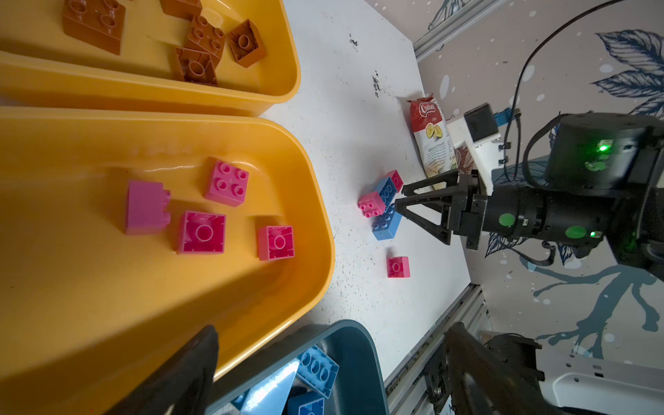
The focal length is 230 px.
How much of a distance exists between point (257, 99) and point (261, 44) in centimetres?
10.2

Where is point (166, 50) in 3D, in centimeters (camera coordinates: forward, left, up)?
(22.3, 15.8, 13.7)

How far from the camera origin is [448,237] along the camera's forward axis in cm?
28.4

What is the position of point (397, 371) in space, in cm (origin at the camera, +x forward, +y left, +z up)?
(36.4, -10.5, -24.8)

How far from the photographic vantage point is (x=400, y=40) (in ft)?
2.214

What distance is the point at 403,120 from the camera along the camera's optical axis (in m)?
0.571

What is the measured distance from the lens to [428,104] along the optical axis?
1.881 feet

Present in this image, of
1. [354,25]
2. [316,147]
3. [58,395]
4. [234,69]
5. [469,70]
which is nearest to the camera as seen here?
[58,395]

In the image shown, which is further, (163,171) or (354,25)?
(354,25)

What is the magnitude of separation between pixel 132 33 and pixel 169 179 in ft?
0.419

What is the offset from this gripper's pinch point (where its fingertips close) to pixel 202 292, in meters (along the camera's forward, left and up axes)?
(0.108, 0.111, -0.023)

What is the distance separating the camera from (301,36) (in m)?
0.372

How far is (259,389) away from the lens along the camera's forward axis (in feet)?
0.619

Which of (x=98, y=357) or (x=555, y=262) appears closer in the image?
(x=98, y=357)

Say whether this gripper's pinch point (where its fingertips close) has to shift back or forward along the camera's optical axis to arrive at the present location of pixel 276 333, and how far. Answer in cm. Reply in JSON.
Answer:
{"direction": "forward", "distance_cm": 8.0}

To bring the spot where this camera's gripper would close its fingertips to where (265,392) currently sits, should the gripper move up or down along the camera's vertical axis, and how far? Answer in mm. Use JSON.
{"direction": "down", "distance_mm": 95}

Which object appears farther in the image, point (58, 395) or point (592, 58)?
point (592, 58)

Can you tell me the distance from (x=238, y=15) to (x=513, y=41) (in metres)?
0.696

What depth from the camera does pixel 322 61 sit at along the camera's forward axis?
0.397 meters

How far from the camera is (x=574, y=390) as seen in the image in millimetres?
324

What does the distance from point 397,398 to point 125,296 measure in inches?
14.66

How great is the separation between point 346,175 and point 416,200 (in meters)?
0.121

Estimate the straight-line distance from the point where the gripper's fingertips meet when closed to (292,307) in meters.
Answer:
0.115

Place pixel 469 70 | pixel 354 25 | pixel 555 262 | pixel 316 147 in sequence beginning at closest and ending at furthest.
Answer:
1. pixel 316 147
2. pixel 354 25
3. pixel 555 262
4. pixel 469 70

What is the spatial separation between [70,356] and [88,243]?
0.218ft

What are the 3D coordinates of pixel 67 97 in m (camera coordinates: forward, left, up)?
(0.153, 0.173, 0.065)

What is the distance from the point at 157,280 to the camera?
184mm
